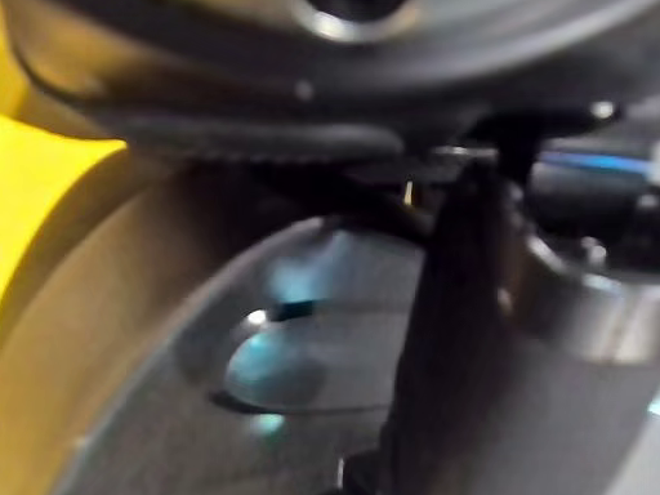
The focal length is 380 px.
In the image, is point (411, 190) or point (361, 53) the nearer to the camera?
point (361, 53)

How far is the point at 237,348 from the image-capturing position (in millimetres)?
86

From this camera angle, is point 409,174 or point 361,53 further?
point 409,174

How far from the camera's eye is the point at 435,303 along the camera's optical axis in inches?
2.27

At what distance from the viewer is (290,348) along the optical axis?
0.091 m

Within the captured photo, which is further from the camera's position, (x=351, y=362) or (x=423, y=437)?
(x=351, y=362)

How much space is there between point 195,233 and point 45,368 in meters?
0.043

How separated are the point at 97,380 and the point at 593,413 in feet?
0.271

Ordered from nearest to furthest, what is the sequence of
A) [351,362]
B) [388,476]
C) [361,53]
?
[361,53]
[388,476]
[351,362]

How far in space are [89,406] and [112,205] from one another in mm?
41

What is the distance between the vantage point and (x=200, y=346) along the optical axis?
0.081 metres

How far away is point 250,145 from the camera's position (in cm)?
5.8

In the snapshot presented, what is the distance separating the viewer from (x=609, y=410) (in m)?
0.043

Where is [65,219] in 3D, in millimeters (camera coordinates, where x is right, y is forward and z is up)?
(-62, 95, 6)

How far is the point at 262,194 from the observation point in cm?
7.9

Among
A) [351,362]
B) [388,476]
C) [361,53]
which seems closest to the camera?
[361,53]

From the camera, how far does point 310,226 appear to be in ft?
0.248

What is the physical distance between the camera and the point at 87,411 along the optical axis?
75mm

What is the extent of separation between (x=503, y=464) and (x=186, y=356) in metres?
0.061

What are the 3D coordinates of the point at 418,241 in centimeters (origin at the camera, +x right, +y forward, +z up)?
(1.9, 8.0, 0.1)

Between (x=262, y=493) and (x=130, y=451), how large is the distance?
40 millimetres

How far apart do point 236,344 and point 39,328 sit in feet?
0.142

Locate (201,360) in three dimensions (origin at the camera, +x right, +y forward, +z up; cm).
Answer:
(-2.7, 8.3, -2.4)
